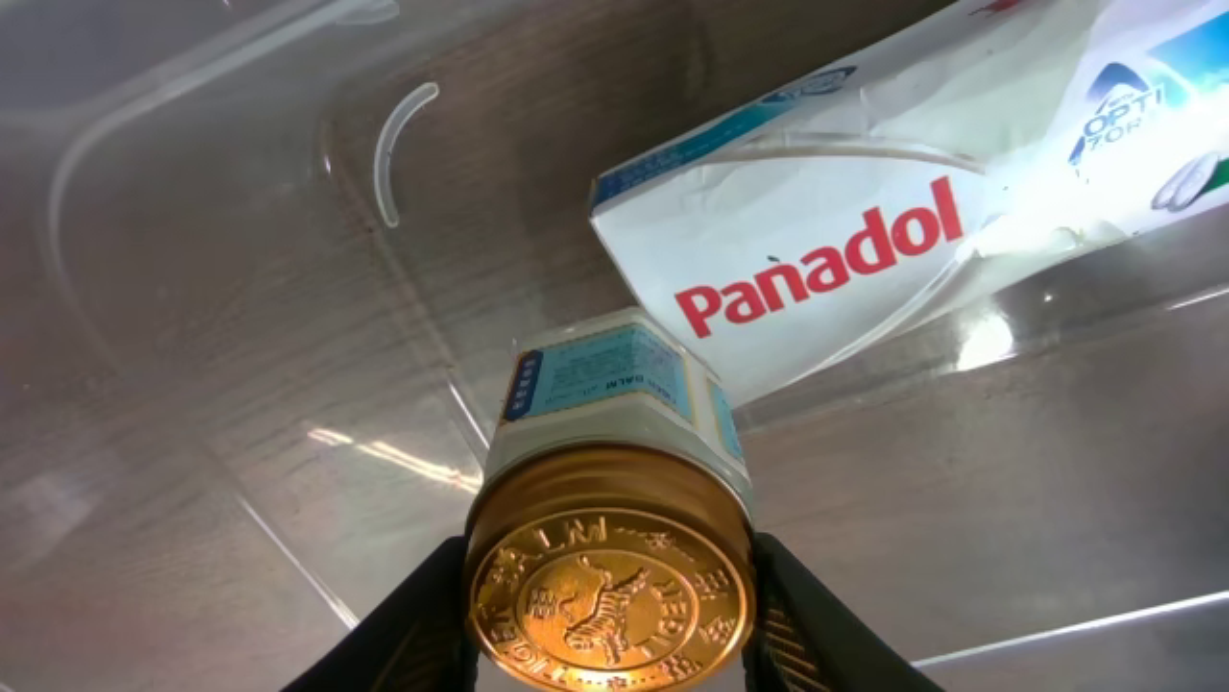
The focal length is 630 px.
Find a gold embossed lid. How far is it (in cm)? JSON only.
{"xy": [611, 594], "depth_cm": 7.9}
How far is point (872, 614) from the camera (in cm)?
20.3
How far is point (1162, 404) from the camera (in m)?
0.16
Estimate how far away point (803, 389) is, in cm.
16.0
